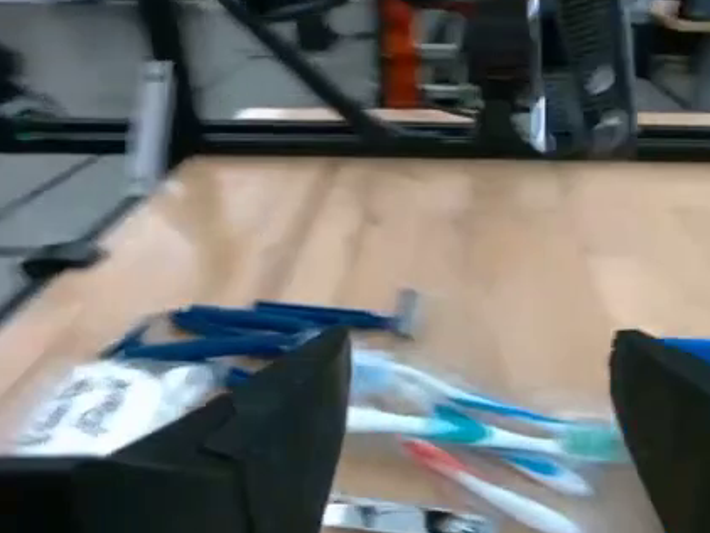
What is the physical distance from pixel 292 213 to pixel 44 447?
0.291 m

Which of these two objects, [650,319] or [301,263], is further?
[301,263]

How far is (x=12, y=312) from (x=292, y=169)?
296 millimetres

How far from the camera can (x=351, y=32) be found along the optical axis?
8.549 ft

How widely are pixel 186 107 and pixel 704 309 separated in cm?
55.6

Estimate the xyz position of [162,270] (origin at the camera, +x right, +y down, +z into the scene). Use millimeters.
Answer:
(-149, 3, 451)

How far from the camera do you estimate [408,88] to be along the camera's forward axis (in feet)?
8.328

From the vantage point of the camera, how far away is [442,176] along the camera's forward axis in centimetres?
57.4

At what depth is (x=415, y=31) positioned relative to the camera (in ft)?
7.798

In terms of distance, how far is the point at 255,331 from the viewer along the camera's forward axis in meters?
0.362

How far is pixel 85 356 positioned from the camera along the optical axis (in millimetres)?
368

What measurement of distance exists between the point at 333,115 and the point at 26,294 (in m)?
0.414

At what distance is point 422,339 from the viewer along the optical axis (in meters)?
0.353

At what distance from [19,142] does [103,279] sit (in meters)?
0.354

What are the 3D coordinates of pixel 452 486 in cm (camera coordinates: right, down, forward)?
(4.8, 10.6, 26.1)

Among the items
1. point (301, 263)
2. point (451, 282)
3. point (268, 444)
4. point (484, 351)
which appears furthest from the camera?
point (301, 263)

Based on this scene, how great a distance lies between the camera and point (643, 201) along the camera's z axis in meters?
0.494

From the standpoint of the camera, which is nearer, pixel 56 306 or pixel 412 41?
pixel 56 306

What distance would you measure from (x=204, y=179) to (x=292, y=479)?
0.562 m

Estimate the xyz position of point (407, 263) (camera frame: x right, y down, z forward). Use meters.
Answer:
(0.043, -0.002, 0.430)

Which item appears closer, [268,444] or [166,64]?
[268,444]

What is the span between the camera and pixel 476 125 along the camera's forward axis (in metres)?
0.605

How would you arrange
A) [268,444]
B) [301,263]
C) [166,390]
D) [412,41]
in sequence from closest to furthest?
[268,444] → [166,390] → [301,263] → [412,41]
